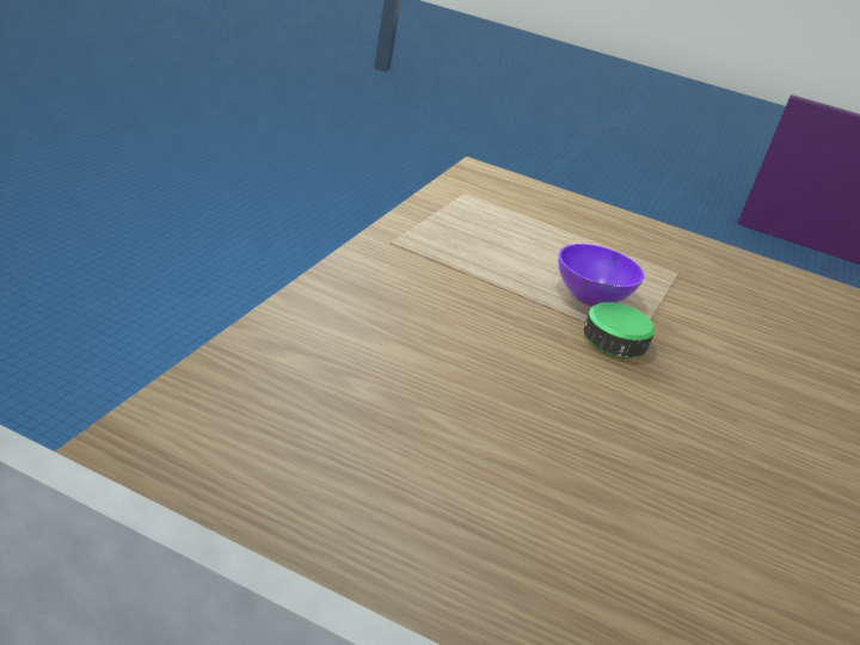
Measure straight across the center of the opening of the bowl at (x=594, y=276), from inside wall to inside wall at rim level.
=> 113 mm
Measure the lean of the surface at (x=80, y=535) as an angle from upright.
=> 0 deg
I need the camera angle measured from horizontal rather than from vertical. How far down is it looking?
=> 31 deg
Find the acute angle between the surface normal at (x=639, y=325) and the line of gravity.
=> 0 deg
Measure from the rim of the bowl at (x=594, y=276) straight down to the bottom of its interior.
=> 48 mm
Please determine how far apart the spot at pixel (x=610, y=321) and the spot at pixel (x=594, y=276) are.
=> 158 mm
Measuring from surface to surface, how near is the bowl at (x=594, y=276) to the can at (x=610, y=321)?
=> 10 mm
